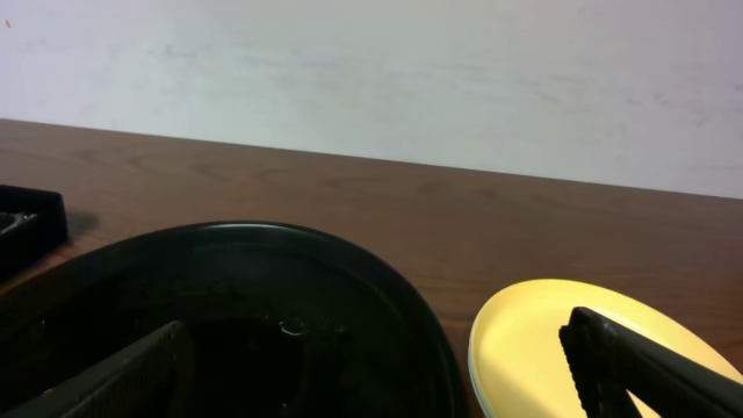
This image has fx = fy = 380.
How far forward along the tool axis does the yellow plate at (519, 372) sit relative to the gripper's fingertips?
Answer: 130 mm
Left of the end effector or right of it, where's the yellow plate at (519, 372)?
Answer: Right
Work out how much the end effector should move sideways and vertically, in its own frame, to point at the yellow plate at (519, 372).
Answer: Right: 111 mm; down: 154 mm
